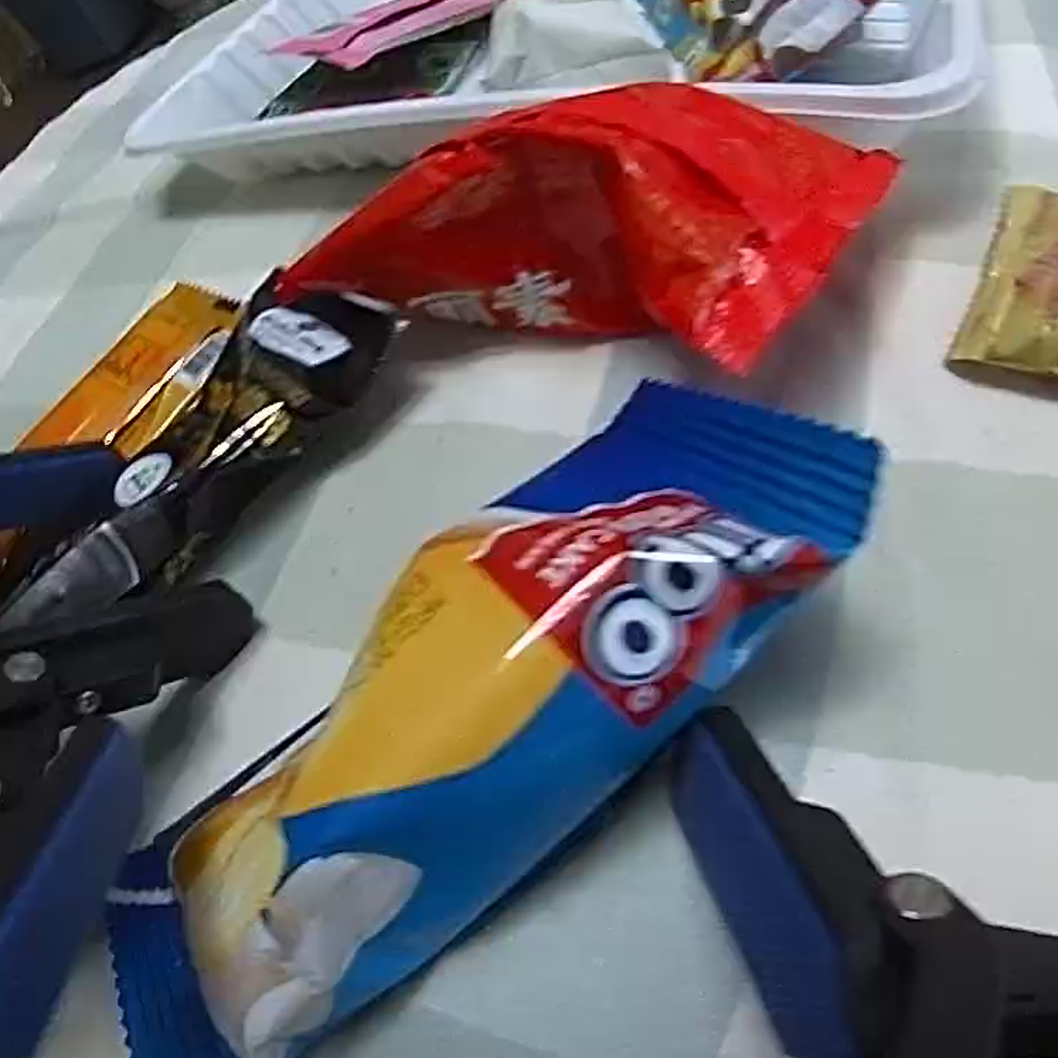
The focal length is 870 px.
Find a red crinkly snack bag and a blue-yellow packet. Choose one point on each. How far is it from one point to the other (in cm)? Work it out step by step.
Red crinkly snack bag: pixel (630, 208), depth ≈ 13.7 cm
Blue-yellow packet: pixel (560, 630), depth ≈ 10.3 cm
Gap in the image plane ≈ 6.7 cm
Depth gap = 13.7 - 10.3 = 3.4 cm
Distance = sqrt(gap in the image plane^2 + depth gap^2) = sqrt(6.7^2 + 3.4^2) = 7.5 cm
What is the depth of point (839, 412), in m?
0.14
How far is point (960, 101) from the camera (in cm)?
13.8
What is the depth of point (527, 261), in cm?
16.8
